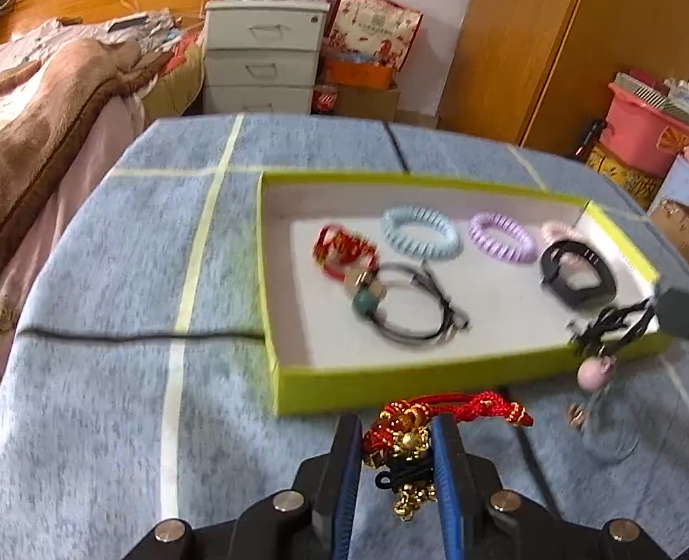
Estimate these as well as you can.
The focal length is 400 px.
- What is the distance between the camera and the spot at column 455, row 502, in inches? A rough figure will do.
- 3 in
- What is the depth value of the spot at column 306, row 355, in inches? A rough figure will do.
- 7 in
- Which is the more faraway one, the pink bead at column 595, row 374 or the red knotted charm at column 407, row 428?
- the pink bead
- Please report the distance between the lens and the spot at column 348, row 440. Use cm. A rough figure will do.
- 10 cm
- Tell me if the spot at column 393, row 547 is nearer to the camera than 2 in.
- no
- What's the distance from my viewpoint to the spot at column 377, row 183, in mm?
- 261 mm
